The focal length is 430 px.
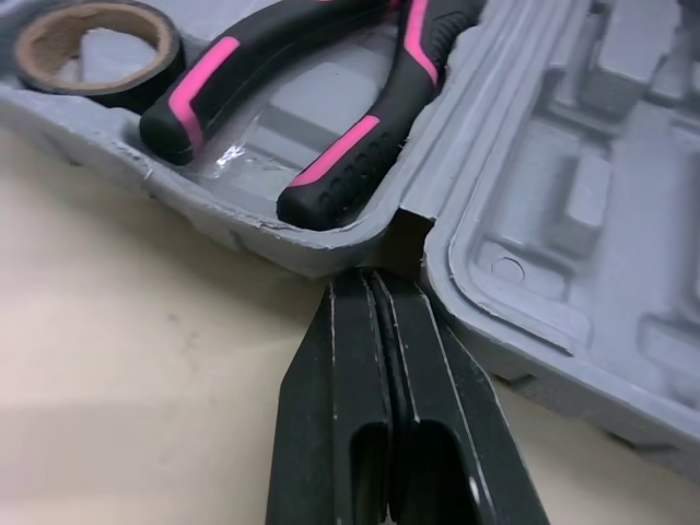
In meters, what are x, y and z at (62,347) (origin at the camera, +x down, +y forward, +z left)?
(0.017, 0.089, 0.060)

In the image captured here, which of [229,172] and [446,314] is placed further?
[229,172]

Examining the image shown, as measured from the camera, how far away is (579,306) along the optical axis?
0.094 metres

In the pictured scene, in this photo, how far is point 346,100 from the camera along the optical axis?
0.368ft

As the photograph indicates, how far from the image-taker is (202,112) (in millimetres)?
93

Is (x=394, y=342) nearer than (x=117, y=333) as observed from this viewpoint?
Yes

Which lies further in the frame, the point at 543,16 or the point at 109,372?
the point at 543,16

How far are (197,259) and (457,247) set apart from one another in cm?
5.8

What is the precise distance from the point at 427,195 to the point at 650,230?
0.063 metres

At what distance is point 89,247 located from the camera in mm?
97

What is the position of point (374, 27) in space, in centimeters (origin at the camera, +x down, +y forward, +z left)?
(-7.2, 12.7, -0.8)

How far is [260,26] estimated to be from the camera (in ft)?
0.334

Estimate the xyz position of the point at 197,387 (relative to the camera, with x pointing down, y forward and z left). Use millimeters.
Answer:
(25, 87, 31)

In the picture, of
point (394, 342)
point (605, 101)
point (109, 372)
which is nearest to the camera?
point (394, 342)

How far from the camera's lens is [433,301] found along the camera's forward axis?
0.075 metres

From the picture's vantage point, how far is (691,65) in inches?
4.96

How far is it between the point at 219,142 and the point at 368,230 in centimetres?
4.8

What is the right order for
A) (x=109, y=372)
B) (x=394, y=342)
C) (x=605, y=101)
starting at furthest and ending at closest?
(x=605, y=101) → (x=109, y=372) → (x=394, y=342)

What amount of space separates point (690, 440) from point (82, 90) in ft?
0.435

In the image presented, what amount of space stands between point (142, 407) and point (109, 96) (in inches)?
2.62

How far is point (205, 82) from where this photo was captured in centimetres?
9.2

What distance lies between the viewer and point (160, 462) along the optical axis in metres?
0.081

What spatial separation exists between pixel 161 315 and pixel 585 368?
0.084m
